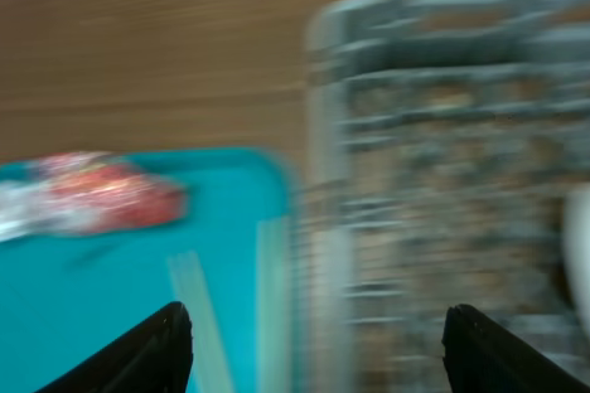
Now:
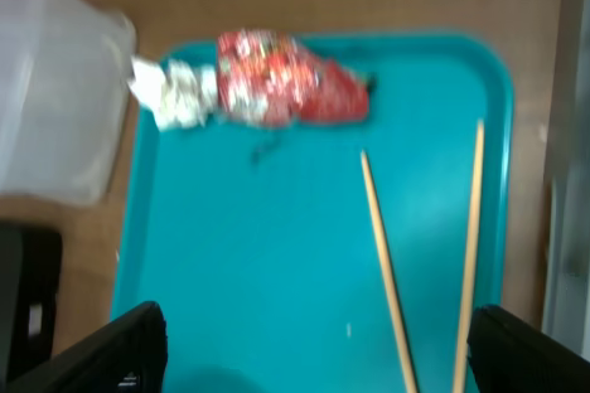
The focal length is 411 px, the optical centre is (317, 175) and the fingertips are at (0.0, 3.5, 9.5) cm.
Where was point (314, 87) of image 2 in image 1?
[128, 196]
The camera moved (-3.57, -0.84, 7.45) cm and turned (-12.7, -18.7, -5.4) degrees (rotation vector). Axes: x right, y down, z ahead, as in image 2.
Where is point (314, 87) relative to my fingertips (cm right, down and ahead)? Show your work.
In image 1: (128, 196)
Lens distortion: small
Corrected for the turn = (128, 196) rotated by (12.7, 18.7, 5.4) degrees = (275, 95)
Parallax in x = 275 − 314 = -39 px
Pixels from centre = 275 − 317 = -42 px
Depth = (focal length × move right − pixels from centre × move ahead) ÷ parallax = (411 × (-3.57) − (-42) × 7.45) ÷ (-39) = (-1467.27 − (-312.9)) ÷ (-39) = -1154.37 ÷ (-39) = 29.6 cm
Right of the camera = (x − centre x) × depth ÷ focal length = (314 − 317) × 29.6 ÷ 411 = -0.2 cm
Down from the camera = (y − centre y) × depth ÷ focal length = (87 − 175) × 29.6 ÷ 411 = -6.3 cm
From the fingertips = (right, down, depth) − fingertips = (-0.2, -6.3, 29.6) − (0.0, 3.5, 9.5) = (-0.2, -9.8, 20.1) cm
If I closed now, would that point be between the fingertips? no
